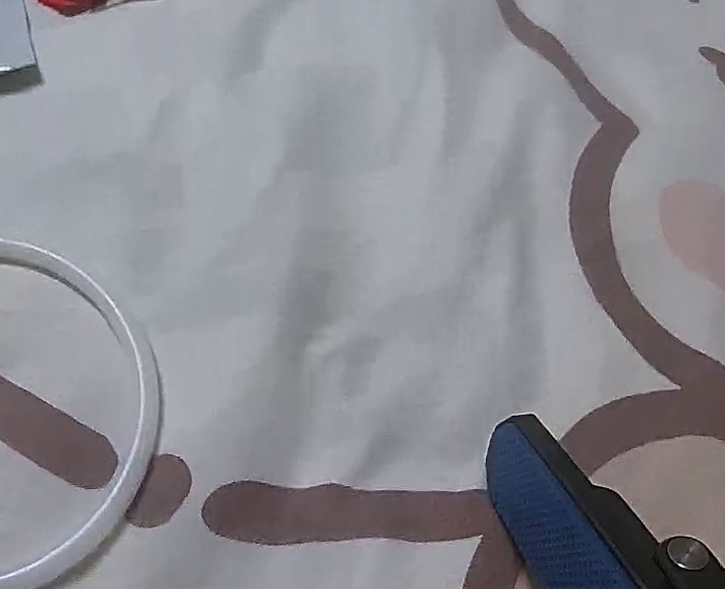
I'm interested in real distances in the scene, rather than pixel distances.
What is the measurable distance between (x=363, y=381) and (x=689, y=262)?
95 millimetres

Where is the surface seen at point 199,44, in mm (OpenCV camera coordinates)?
(-47, -75, 171)

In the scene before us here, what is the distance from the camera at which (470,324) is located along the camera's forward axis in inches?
5.26

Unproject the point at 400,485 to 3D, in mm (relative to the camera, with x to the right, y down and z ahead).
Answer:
(8, 36, 114)

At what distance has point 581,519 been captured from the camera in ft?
0.28

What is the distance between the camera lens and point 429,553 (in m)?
0.11

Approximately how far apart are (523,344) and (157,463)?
0.259 ft

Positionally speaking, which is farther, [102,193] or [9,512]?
[102,193]

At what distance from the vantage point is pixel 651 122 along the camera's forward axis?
0.18m

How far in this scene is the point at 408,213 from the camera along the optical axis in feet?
0.48

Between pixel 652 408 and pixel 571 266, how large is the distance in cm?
3.9

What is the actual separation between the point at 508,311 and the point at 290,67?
9.3cm

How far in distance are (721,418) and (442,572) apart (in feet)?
0.25

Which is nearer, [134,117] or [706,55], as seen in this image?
[134,117]

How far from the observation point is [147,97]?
0.16 metres

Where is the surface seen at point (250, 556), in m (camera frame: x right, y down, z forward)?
(-0.018, 0.047, 0.102)

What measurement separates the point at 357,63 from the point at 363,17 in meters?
0.03

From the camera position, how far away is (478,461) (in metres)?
0.12

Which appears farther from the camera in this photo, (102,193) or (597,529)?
(102,193)

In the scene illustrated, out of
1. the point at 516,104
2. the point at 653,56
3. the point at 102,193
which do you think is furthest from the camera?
the point at 653,56

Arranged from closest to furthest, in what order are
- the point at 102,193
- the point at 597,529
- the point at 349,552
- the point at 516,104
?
the point at 597,529 → the point at 349,552 → the point at 102,193 → the point at 516,104

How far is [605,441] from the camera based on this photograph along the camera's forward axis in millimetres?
123

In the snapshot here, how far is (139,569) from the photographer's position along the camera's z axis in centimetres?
9.7
